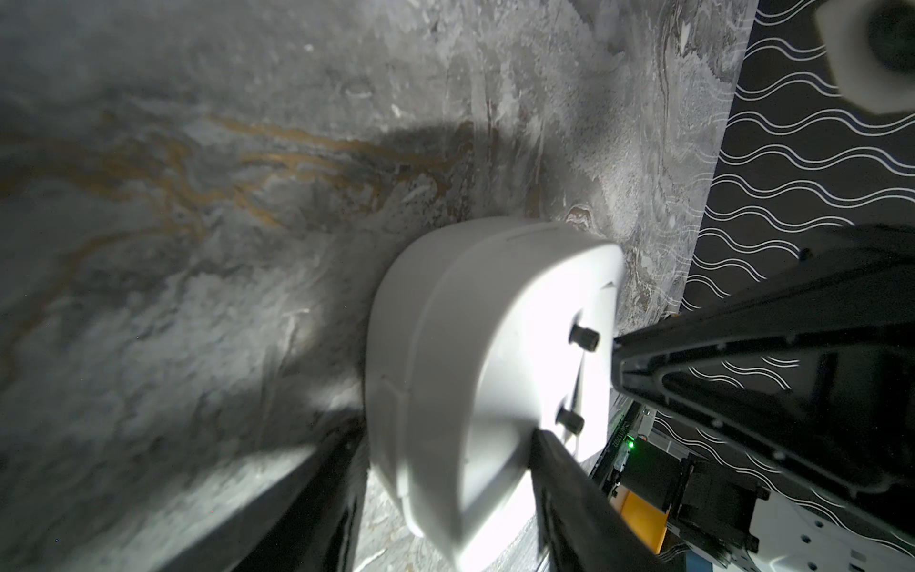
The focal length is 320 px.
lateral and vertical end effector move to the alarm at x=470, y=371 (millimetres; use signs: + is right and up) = (+4, +43)
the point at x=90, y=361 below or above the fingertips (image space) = above
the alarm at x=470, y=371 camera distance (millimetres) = 64
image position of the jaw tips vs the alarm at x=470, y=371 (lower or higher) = lower
